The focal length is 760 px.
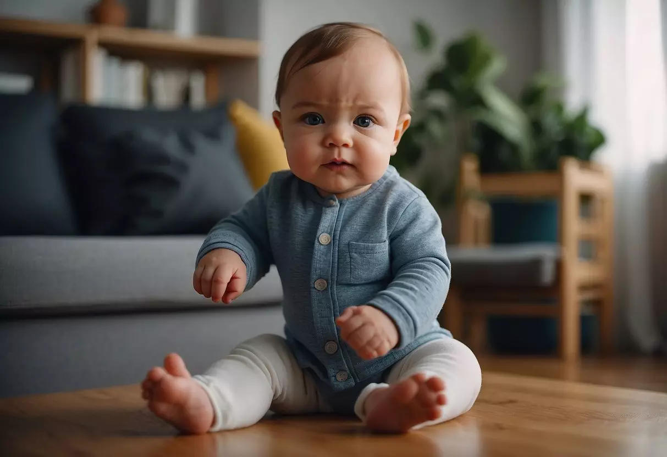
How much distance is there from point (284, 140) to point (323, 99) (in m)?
0.09

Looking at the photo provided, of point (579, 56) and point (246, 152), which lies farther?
point (579, 56)

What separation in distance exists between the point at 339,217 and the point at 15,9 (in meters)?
2.36

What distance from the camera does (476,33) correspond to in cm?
305

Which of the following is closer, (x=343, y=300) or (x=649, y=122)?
(x=343, y=300)

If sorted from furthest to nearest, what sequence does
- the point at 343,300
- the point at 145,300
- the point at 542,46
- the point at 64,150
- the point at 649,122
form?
the point at 542,46, the point at 649,122, the point at 64,150, the point at 145,300, the point at 343,300

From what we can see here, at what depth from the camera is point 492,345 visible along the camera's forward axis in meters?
2.92

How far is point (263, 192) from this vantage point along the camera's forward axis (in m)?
1.14

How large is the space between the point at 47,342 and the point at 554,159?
2138 millimetres

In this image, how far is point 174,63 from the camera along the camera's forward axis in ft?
10.5

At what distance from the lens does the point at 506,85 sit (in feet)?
11.7

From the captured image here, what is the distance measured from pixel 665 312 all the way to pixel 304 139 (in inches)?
94.2

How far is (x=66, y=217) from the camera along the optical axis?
6.01ft

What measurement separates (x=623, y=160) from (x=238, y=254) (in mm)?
2372

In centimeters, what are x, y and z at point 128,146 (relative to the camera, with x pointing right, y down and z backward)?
(-51, -21, -189)

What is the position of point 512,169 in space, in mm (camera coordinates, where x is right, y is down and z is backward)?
(715, -236, -3020)

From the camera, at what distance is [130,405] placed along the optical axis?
1.19 m

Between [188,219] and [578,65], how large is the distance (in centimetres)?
207

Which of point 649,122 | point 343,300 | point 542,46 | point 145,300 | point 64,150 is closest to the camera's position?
point 343,300

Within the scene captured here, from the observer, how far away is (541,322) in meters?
2.78

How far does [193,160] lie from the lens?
6.16 feet

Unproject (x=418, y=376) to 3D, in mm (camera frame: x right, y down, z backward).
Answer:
(95, 166, -849)

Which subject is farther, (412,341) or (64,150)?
(64,150)
